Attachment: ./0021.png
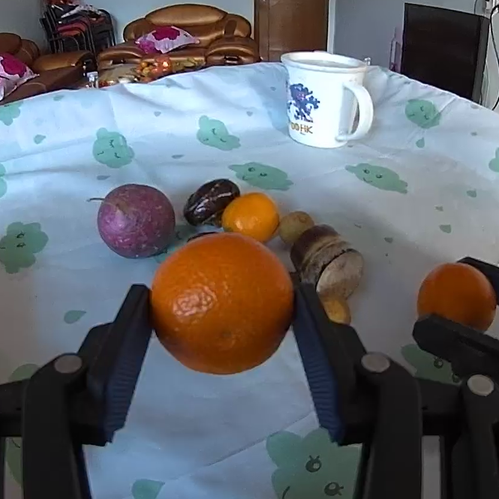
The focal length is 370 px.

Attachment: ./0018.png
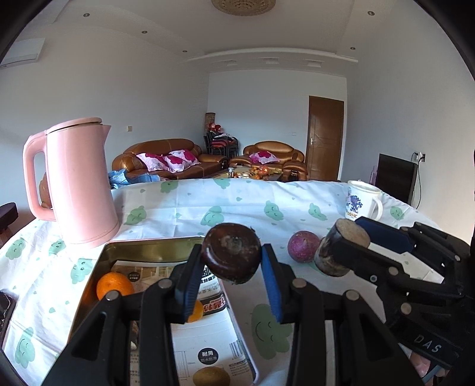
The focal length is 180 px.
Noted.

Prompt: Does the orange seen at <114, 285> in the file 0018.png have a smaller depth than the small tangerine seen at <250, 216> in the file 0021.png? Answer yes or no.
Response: Yes.

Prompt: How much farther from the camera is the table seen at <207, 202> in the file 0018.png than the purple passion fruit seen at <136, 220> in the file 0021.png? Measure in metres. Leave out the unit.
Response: 0.198

